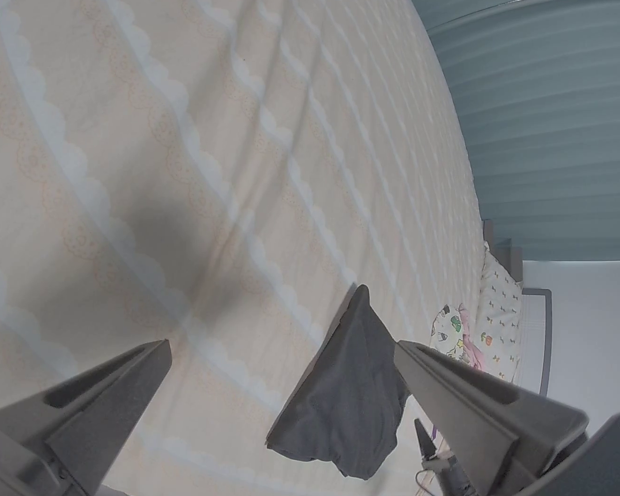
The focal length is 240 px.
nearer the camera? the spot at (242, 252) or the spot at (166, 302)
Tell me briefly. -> Pretty sure it's the spot at (166, 302).
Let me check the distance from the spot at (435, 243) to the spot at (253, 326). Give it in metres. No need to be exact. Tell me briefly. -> Best guess: 0.50 m.
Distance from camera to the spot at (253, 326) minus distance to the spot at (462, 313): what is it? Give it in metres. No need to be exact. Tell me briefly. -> Roughly -0.58 m.
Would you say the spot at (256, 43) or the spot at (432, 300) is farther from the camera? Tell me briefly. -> The spot at (432, 300) is the farther one.
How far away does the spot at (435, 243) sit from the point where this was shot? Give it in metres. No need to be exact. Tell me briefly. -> 0.55 m or so.
